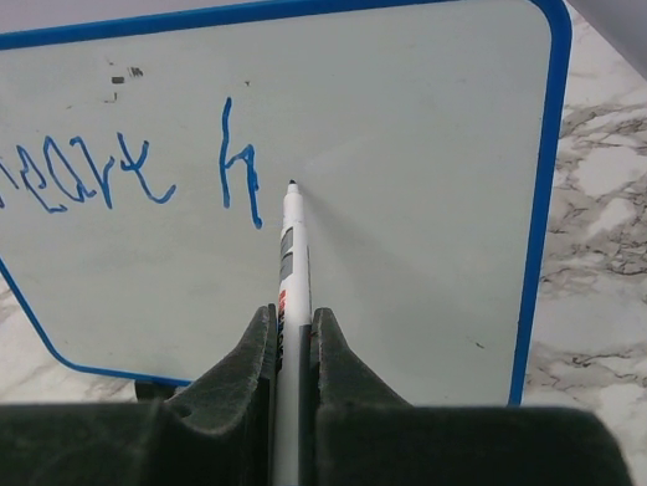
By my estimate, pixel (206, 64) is 18.8 centimeters from the camera.
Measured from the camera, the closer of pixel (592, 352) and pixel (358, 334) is pixel (358, 334).
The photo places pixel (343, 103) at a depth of 18.3 centimeters.
